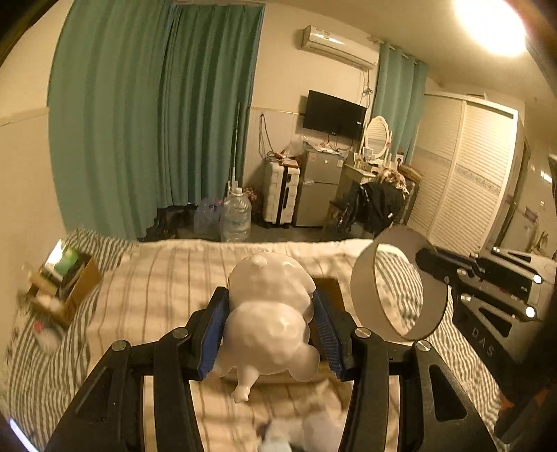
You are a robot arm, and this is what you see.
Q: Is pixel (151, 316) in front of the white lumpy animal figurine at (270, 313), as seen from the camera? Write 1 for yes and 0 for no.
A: 0
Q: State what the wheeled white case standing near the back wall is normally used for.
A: Carrying belongings when travelling
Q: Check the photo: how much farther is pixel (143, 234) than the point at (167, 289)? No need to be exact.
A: approx. 123 cm
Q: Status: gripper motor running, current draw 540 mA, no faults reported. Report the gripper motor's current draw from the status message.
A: The gripper motor is drawing 540 mA.
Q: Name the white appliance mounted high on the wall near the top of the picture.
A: An air conditioner
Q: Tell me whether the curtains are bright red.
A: No, the curtains are green.
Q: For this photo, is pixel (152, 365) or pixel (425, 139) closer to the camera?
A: pixel (152, 365)
